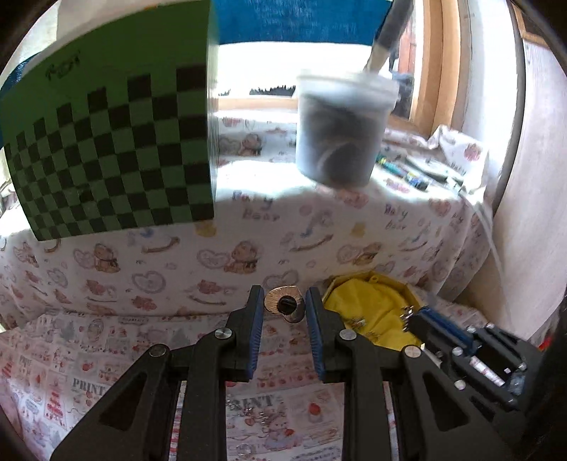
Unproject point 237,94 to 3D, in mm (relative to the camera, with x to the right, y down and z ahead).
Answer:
(-53, -170, 215)

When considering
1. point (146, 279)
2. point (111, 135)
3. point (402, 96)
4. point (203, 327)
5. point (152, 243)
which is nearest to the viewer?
point (111, 135)

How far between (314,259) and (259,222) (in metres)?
0.070

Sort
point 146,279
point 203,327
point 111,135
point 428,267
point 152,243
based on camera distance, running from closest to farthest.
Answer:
point 111,135
point 152,243
point 146,279
point 203,327
point 428,267

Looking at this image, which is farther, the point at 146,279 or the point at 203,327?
the point at 203,327

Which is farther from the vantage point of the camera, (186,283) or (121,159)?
(186,283)

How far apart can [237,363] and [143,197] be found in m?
0.103

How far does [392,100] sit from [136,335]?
346mm

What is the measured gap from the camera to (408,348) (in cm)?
6.4

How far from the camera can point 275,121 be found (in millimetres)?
222

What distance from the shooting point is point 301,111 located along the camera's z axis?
0.166 meters

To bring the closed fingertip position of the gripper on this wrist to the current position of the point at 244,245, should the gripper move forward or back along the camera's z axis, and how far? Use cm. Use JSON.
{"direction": "forward", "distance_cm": 4.6}

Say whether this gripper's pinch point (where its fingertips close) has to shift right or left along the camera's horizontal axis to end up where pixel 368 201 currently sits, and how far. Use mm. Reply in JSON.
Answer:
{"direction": "right", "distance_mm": 75}

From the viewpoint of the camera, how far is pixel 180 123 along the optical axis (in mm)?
89

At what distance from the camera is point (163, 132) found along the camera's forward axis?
0.292ft

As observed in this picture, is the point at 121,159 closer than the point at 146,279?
Yes

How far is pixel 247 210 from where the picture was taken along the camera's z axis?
0.518 ft

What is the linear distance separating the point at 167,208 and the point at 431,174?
28.8 cm

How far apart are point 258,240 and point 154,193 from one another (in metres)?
0.092

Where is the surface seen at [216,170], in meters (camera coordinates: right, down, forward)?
(-0.055, -0.056, 0.170)

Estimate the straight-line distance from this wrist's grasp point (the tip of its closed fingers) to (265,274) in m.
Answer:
0.074

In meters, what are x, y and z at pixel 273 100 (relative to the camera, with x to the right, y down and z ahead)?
(-0.011, -0.181, 0.248)

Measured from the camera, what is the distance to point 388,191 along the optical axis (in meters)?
0.189

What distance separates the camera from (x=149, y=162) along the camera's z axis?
9.7 cm

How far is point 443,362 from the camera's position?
0.310 ft

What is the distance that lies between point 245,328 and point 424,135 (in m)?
0.418

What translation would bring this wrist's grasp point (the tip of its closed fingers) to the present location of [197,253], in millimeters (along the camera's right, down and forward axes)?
(-70, -21, 41)
